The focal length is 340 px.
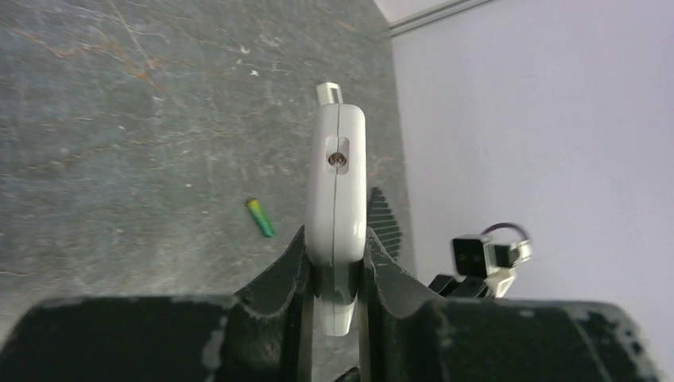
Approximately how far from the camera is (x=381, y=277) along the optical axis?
9.2 cm

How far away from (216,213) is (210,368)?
278mm

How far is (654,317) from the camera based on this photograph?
61.4cm

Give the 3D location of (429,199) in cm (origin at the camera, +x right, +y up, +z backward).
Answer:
(21.1, -2.0, -82.7)

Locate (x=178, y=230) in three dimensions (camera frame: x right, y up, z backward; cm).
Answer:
(-12.5, -3.0, -26.0)

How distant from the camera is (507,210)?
2.442ft

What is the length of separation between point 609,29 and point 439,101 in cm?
35.7

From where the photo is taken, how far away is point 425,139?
2.779 ft

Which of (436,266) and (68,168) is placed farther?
(436,266)

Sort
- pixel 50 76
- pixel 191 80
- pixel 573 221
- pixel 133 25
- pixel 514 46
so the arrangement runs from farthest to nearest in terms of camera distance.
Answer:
pixel 514 46
pixel 573 221
pixel 191 80
pixel 133 25
pixel 50 76

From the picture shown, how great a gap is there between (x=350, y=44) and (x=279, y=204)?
14.84 inches

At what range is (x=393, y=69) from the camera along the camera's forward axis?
0.827 m

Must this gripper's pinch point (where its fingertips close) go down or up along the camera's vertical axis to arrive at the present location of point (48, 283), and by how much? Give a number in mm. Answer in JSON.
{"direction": "down", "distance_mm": 31}

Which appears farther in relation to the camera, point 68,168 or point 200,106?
point 200,106

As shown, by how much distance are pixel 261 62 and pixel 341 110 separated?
1.013 ft

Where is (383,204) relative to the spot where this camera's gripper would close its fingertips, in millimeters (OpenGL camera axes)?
(76, -5, -469)

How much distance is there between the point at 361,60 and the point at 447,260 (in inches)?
18.94

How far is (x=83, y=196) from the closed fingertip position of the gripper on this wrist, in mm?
167

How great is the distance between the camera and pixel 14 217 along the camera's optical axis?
0.177 metres

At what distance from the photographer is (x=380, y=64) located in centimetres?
74.4

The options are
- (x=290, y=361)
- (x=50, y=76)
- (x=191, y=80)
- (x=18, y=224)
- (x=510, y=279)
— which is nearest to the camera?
(x=290, y=361)

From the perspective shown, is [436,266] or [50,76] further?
[436,266]

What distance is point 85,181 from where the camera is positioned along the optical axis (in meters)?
0.209

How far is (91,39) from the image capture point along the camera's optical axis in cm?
22.4

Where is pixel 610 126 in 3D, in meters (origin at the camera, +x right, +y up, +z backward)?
(0.530, 0.127, -0.670)

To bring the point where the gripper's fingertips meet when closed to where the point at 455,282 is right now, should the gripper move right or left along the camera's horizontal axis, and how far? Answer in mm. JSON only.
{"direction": "right", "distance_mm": 112}

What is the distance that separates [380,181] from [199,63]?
1.337ft
